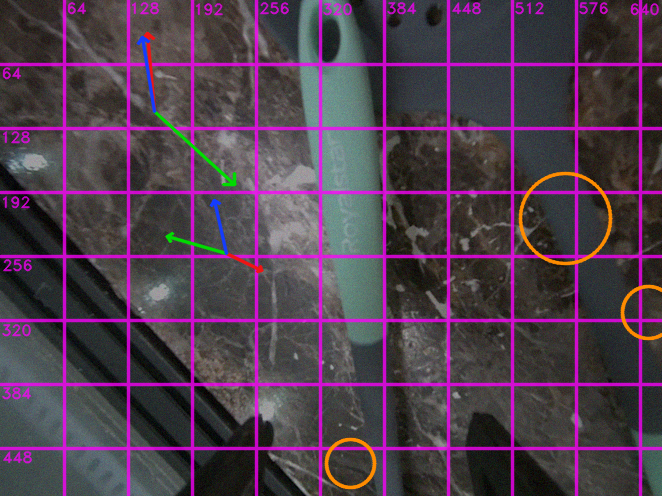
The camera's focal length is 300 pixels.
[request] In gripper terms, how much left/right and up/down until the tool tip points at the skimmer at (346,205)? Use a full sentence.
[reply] For a straight-on approach to the skimmer at (346,205), shift the end effector 8 mm to the left and 62 mm up.
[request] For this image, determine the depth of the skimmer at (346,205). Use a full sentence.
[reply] Measured from the camera, the skimmer at (346,205) is 91 mm away.
